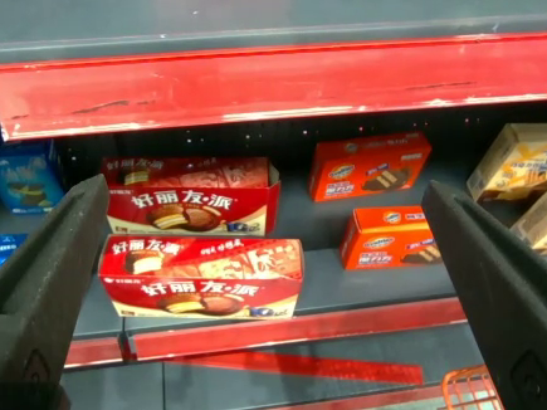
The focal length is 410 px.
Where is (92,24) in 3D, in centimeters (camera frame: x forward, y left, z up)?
(23.3, 10.7, 10.7)

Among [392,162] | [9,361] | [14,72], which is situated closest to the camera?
[9,361]

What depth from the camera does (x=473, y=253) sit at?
0.342 ft

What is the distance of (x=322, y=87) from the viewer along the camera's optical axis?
0.860ft

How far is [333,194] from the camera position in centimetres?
61.4

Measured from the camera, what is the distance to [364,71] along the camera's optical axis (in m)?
0.259

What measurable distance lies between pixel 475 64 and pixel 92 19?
0.240 m

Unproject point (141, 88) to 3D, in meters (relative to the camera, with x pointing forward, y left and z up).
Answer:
(0.236, 0.078, 0.069)

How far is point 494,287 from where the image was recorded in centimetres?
9.5

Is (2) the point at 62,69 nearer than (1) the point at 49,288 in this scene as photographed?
No

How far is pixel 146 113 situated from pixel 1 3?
120 mm

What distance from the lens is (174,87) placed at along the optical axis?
0.241 meters

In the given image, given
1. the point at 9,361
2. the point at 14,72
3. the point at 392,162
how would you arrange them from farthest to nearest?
the point at 392,162
the point at 14,72
the point at 9,361

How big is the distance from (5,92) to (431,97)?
0.855 ft

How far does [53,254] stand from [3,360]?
2.8 cm

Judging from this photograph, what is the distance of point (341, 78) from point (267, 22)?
5.8 cm

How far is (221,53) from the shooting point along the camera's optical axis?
23.4cm

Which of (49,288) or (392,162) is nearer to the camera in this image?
(49,288)

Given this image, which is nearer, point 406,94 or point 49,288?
point 49,288

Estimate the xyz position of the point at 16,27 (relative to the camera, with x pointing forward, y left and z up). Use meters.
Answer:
(0.228, 0.151, 0.105)

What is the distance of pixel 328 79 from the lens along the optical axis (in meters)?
0.259

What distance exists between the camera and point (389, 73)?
0.864 feet

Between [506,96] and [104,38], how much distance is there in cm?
26.2
